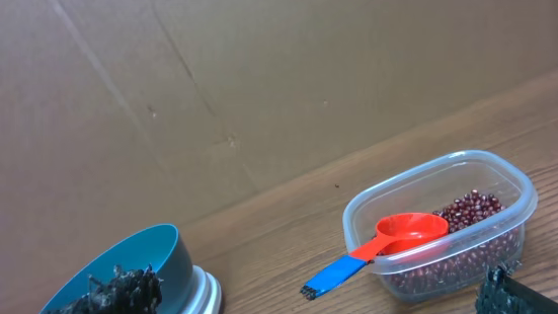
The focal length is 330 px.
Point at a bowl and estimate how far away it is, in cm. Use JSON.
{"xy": [423, 272], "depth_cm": 25.8}
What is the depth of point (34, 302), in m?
0.655
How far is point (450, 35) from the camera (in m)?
0.553
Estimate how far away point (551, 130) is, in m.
0.427
